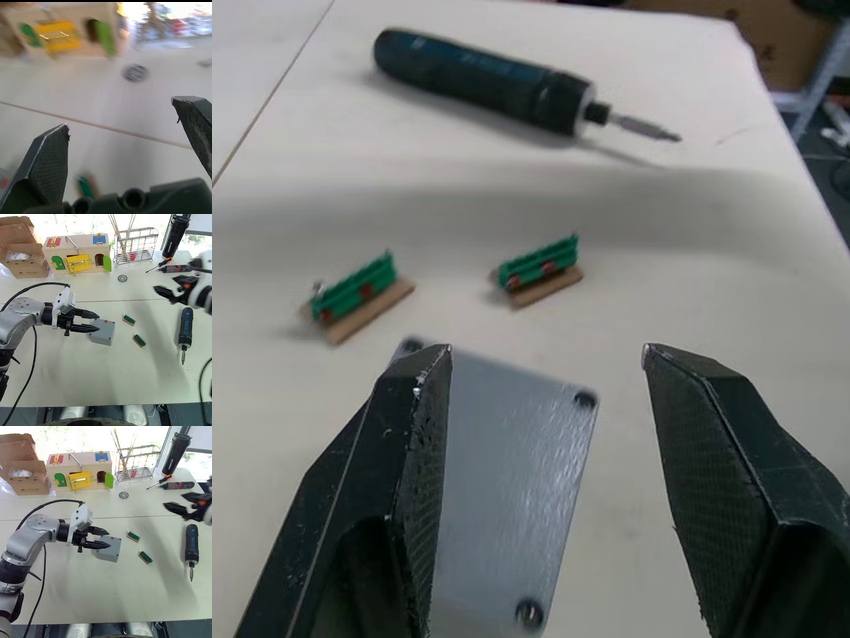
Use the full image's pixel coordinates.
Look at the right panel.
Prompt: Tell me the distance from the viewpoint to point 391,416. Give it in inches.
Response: Approx. 2.7 in.

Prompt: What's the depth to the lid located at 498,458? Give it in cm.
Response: Approx. 15.8 cm.

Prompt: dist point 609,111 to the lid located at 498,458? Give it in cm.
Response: Approx. 29.0 cm.

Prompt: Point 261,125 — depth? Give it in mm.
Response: Approx. 353 mm.

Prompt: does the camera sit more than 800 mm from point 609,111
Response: No.

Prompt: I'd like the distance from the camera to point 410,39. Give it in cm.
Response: Approx. 37.8 cm.

